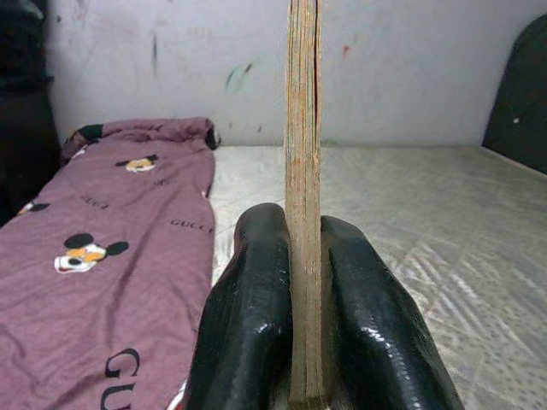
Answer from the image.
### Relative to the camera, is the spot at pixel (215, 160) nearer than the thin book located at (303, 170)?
No

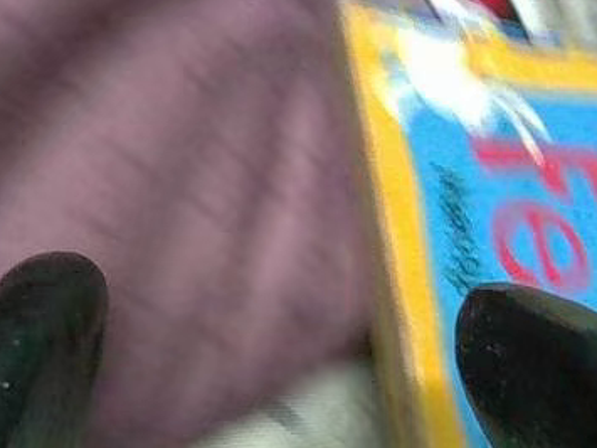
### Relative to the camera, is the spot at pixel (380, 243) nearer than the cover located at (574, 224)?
Yes

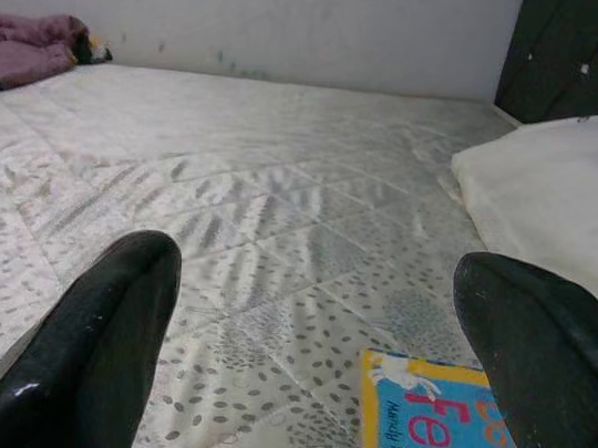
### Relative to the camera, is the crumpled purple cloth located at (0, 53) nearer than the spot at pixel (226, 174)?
No

